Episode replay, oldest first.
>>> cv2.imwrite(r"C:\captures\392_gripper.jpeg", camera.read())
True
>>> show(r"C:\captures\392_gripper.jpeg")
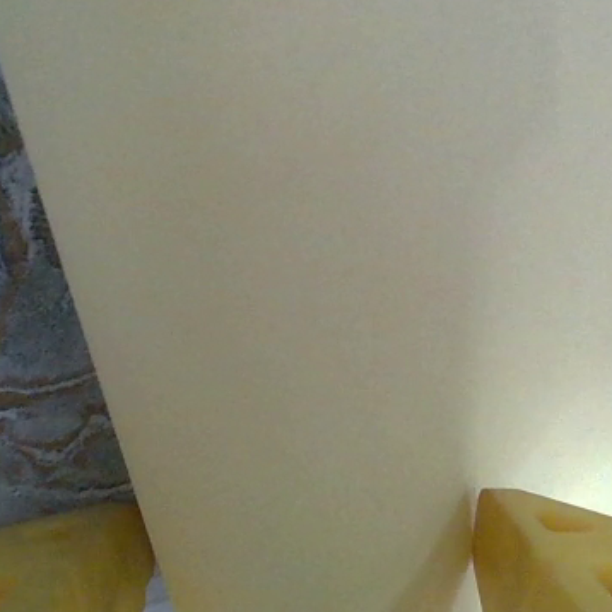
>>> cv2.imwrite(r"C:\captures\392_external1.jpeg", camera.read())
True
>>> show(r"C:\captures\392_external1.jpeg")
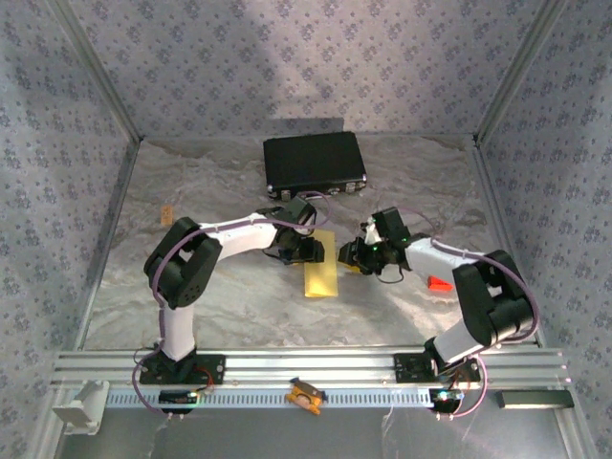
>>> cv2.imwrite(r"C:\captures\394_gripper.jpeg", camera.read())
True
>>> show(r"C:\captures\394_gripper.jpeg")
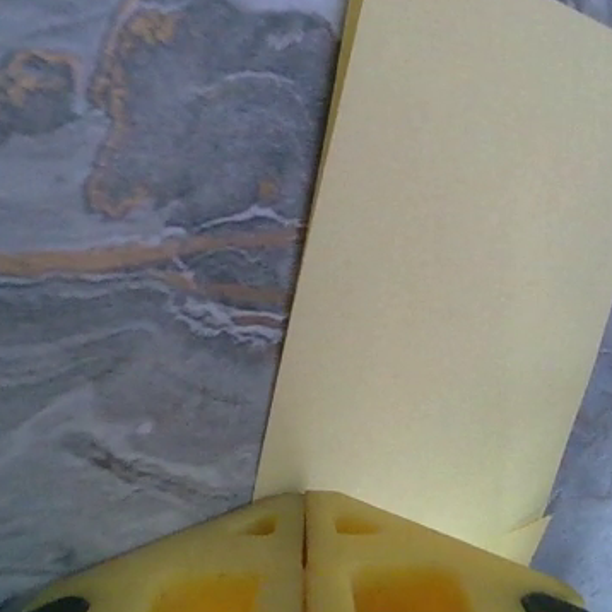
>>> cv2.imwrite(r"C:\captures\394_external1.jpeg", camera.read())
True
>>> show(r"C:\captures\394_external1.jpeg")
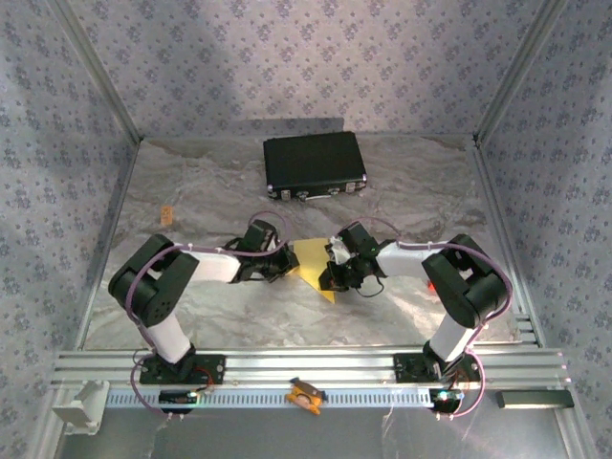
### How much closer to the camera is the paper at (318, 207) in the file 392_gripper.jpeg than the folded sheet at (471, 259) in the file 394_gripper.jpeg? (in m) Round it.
0.03 m

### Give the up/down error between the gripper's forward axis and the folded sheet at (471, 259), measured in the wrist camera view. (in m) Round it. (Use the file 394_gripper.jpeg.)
up 0.03 m

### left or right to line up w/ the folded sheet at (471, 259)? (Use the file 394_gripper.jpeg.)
right

